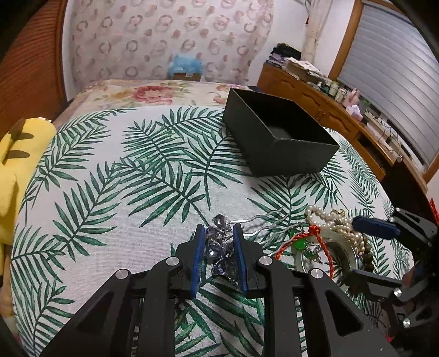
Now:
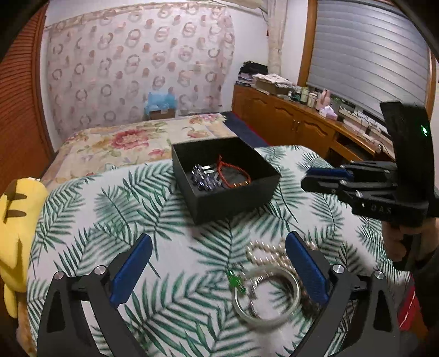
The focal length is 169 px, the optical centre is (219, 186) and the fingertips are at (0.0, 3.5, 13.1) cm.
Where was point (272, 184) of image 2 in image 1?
[331, 153]
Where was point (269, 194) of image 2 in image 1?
[324, 162]
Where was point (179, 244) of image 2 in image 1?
[235, 193]
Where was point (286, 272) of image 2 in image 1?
[345, 241]
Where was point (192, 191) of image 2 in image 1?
[269, 132]
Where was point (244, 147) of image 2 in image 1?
[300, 113]
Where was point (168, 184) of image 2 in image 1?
[218, 129]
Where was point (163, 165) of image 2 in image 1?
[210, 110]
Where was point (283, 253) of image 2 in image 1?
[339, 223]
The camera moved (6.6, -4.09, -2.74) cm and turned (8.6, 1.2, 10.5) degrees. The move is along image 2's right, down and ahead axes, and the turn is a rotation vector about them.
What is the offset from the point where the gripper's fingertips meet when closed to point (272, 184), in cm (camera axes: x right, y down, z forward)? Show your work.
Match in image 1: (331, 153)
Lens distortion: too large to triangulate
Depth ≈ 23.0 cm
Right of the camera ≈ 7.4 cm
Down from the camera ≈ -0.3 cm
From the fingertips = (right, down, depth) − fingertips = (7.4, -0.3, 23.0) − (0.0, 3.5, 13.1) = (7.4, -3.8, 9.9) cm
Is that point where the fingertips would close? no
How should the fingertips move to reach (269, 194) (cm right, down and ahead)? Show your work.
Match in image 1: (324, 162)
Lens distortion: too large to triangulate
Depth ≈ 24.4 cm
Right of the camera ≈ 7.5 cm
Down from the camera ≈ 1.0 cm
From the fingertips = (right, down, depth) − fingertips = (7.5, 1.0, 24.4) − (0.0, 3.5, 13.1) = (7.5, -2.5, 11.3) cm
Is that point where the fingertips would close? no
